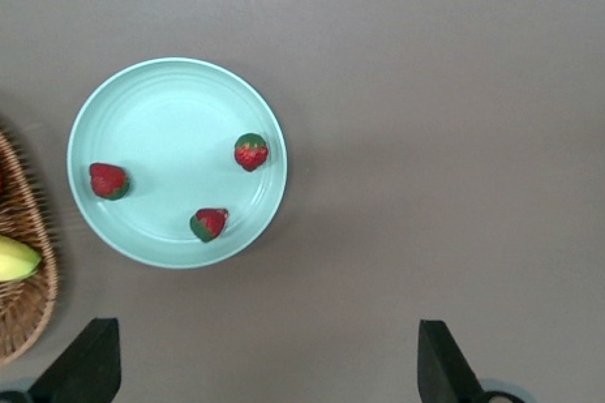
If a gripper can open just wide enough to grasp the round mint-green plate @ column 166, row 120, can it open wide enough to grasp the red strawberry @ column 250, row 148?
yes
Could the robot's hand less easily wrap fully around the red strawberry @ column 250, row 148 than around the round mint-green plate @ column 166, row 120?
no
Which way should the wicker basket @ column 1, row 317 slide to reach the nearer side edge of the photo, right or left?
left
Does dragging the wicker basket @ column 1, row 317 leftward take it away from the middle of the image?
yes
